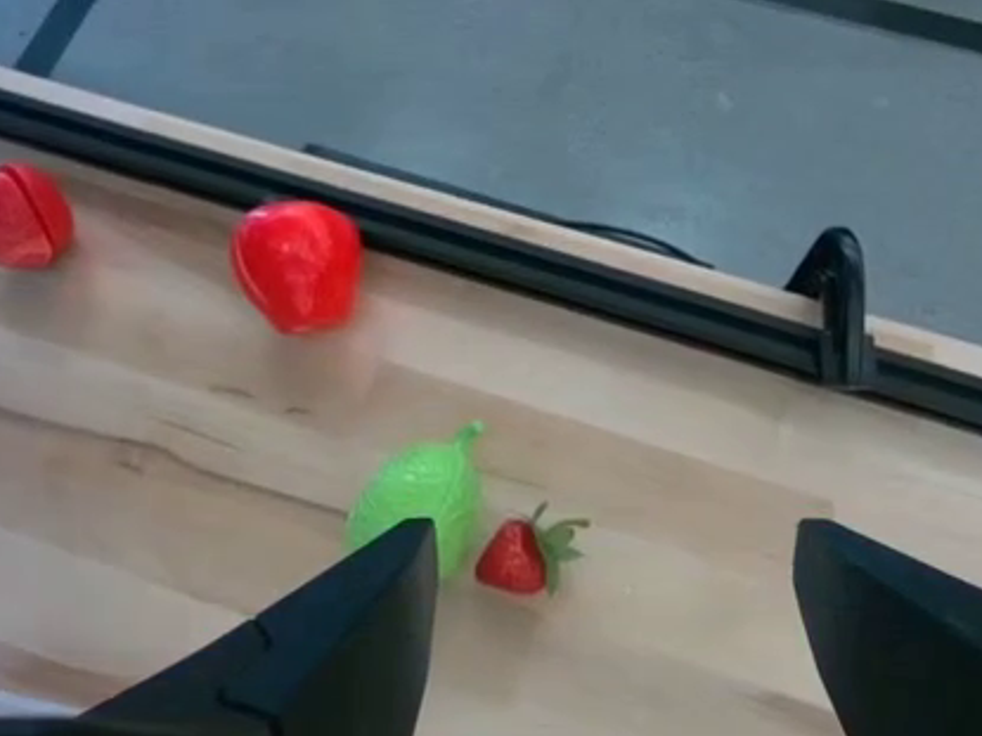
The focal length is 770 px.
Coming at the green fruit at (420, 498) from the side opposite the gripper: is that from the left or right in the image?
Left.
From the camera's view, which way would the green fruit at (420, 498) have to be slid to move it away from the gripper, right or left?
Left.
